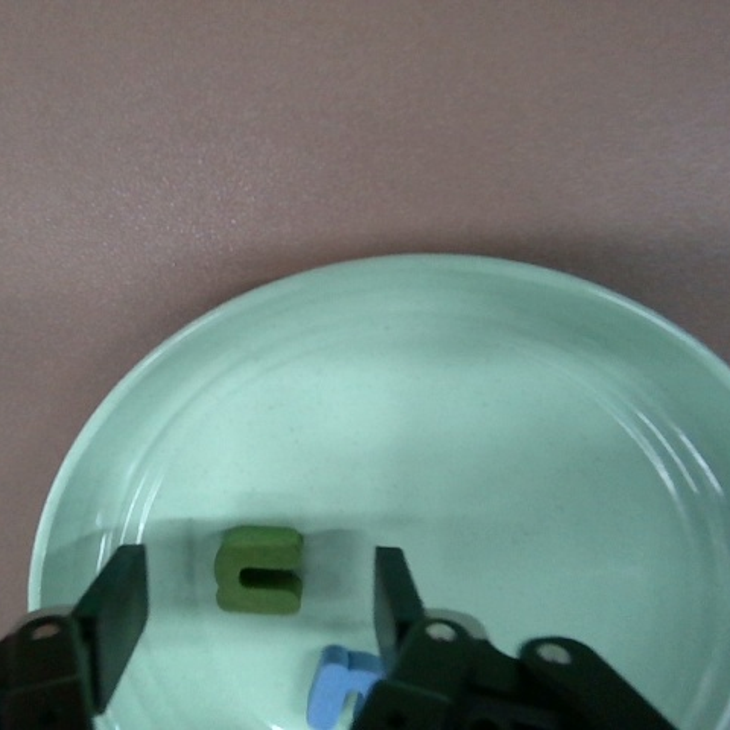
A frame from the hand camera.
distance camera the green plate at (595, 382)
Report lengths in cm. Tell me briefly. About 14.8 cm.
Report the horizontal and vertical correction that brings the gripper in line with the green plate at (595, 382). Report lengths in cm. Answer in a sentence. Go 8.6 cm to the right and 6.1 cm up.
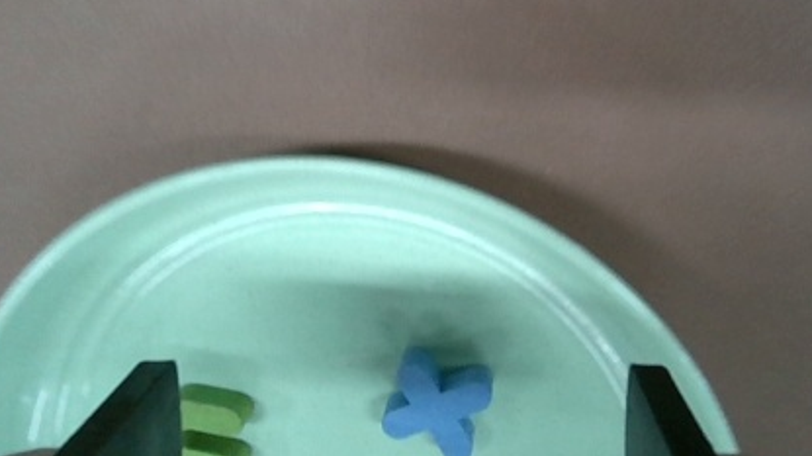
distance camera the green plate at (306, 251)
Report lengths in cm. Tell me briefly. About 19.2 cm.
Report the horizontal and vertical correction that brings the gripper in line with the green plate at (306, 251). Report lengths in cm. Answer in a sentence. Go 2.6 cm to the left and 2.6 cm up.
